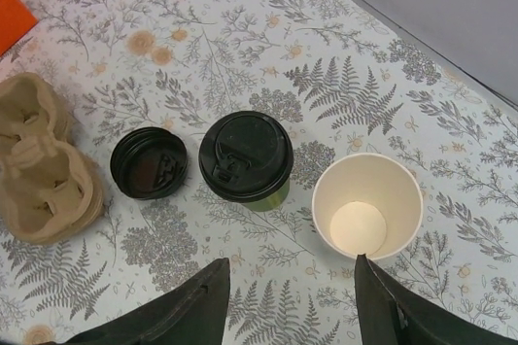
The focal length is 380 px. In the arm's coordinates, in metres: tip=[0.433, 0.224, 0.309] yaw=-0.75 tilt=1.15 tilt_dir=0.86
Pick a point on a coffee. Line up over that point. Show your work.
Coffee: at (246, 159)
Where the gripper would land: (316, 305)
Offset right in the image ≈ -0.059 m
Offset up in the image ≈ 0.125 m
Image right, in the arm's axes = (cos(yaw), sin(yaw)) = (cos(-0.75), sin(-0.75)) = (0.732, -0.682)
Image up, in the arm's axes = (-sin(yaw), cos(yaw)) = (0.682, 0.732)
Move = offset right × image right + offset up × image up = -0.059 × (0.732, -0.682) + 0.125 × (0.682, 0.732) = (0.042, 0.132) m
Target = tip + move = (0.433, 0.224) + (0.042, 0.132) = (0.475, 0.356) m
Distance to move = √(0.042² + 0.132²) = 0.139 m
Lined up to begin with (within 0.02 m)? 0.139 ≥ 0.02, so no
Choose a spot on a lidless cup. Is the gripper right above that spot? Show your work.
Lidless cup: at (366, 206)
Where the gripper would land: (316, 305)
Offset right in the image ≈ 0.056 m
Offset up in the image ≈ 0.103 m
Image right, in the arm's axes = (cos(yaw), sin(yaw)) = (cos(-0.75), sin(-0.75)) = (0.732, -0.682)
Image up, in the arm's axes = (-sin(yaw), cos(yaw)) = (0.682, 0.732)
Move = offset right × image right + offset up × image up = 0.056 × (0.732, -0.682) + 0.103 × (0.682, 0.732) = (0.111, 0.037) m
Target = tip + move = (0.433, 0.224) + (0.111, 0.037) = (0.544, 0.261) m
Distance to move = √(0.111² + 0.037²) = 0.117 m
Lined up (within 0.02 m)? 0.117 ≥ 0.02, so no
